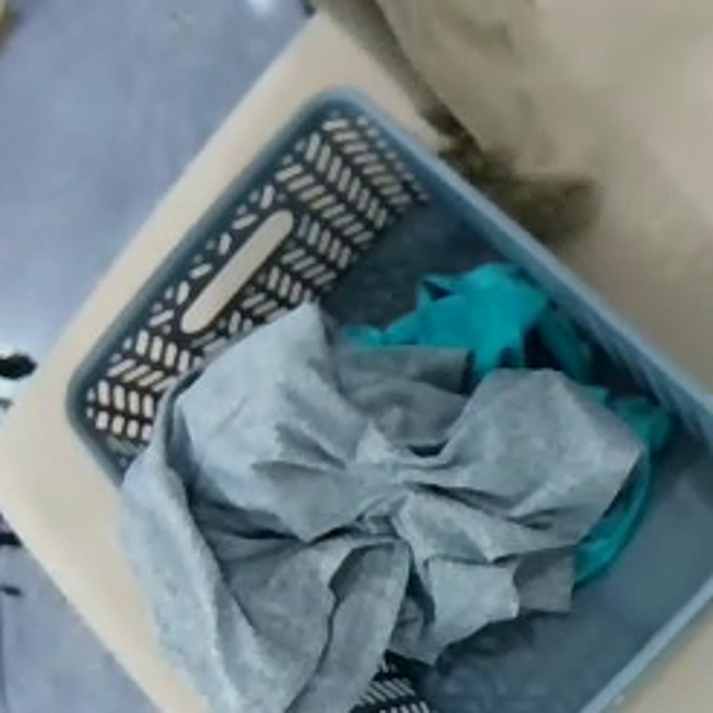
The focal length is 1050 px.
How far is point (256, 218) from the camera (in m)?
0.528
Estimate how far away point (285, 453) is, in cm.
43.6
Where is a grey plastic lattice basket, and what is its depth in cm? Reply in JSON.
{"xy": [349, 213], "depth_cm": 57.5}
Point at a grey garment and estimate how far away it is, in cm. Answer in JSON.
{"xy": [337, 511], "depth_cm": 45.4}
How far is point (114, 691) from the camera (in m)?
1.629
